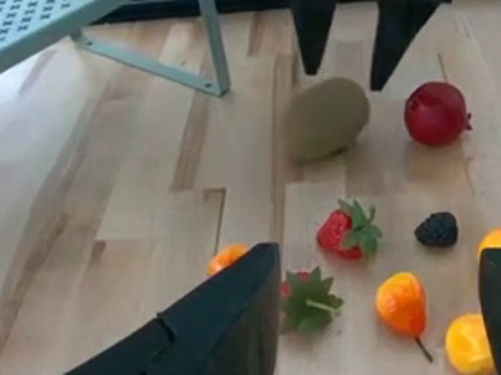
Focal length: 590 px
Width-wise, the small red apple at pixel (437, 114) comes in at five centimetres.
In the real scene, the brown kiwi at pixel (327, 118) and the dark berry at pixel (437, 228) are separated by thirteen centimetres, point to point.
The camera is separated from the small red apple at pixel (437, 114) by forty-two centimetres.
